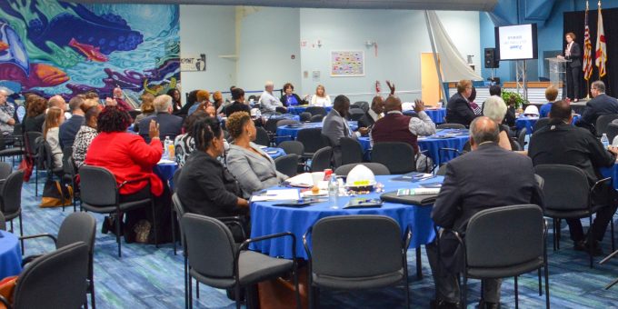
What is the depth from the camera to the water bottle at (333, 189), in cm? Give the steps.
Edges: (334, 173), (334, 209)
True size across the line of sight ≈ 22.1 cm
Size in the image = 209 − 173 = 36 px
Focal length ≈ 710 px
Distance = focal length × true size ÷ size in the image = 710 × 22.1 ÷ 36 = 435.9 cm
